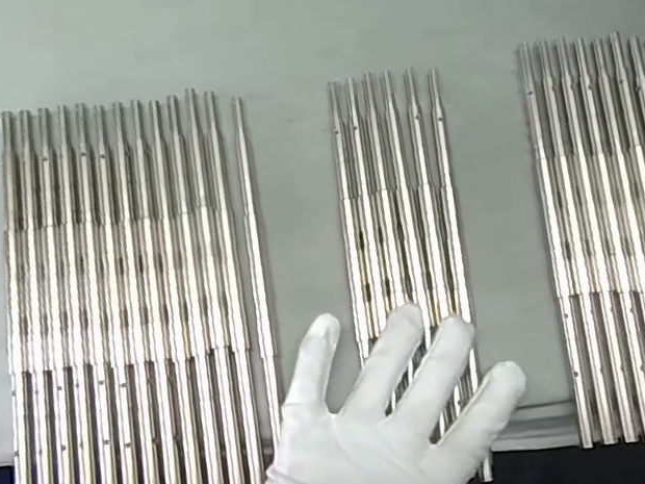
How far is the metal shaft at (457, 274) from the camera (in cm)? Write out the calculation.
Edges: (429, 73), (484, 483)
Real size ≈ 21.3 cm
Apparent size = sqrt((484 - 429)^2 + (483 - 73)^2) = 414 px
Focal length ≈ 590 px
Distance from the camera = focal length * real size / apparent size = 590 * 21.3 / 414 = 30.4 cm
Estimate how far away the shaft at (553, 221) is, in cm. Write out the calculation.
Edges: (553, 41), (582, 445)
Real size ≈ 20.7 cm
Apparent size = sqrt((582 - 553)^2 + (445 - 41)^2) = 405 px
Distance from the camera = focal length * real size / apparent size = 590 * 20.7 / 405 = 30.2 cm
